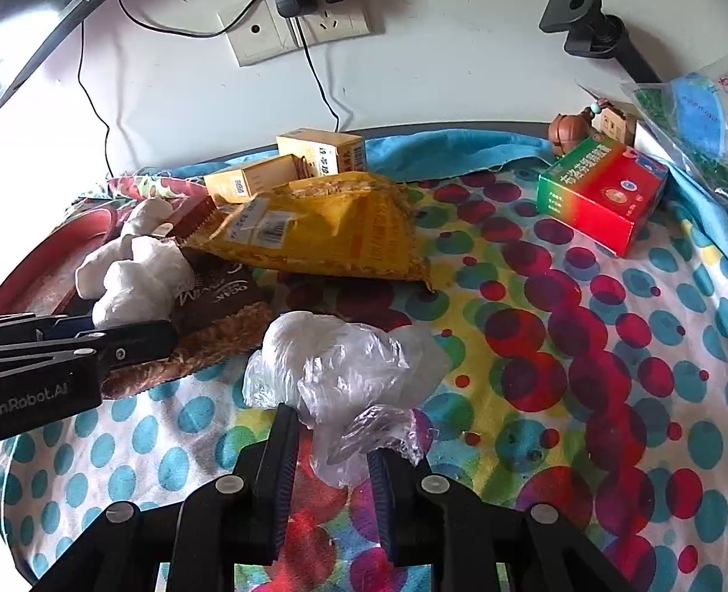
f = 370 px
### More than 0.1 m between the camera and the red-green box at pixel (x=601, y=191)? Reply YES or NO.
YES.

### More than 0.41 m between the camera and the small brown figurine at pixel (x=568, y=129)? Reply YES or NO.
NO.

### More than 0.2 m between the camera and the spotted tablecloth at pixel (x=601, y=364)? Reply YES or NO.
NO.

